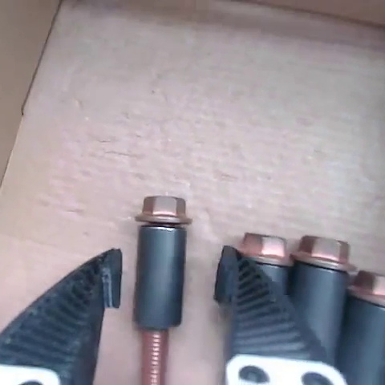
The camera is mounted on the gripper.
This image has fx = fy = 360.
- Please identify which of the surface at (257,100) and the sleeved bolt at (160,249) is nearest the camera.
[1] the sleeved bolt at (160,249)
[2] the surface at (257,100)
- [1] the sleeved bolt at (160,249)
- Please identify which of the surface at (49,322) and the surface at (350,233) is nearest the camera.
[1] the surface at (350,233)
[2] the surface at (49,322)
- [2] the surface at (49,322)
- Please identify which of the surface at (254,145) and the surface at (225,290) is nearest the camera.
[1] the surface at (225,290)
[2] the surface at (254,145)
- [1] the surface at (225,290)
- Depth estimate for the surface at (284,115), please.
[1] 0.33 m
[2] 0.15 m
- [2] 0.15 m
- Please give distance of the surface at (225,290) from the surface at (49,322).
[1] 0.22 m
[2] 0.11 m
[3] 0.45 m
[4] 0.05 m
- [4] 0.05 m
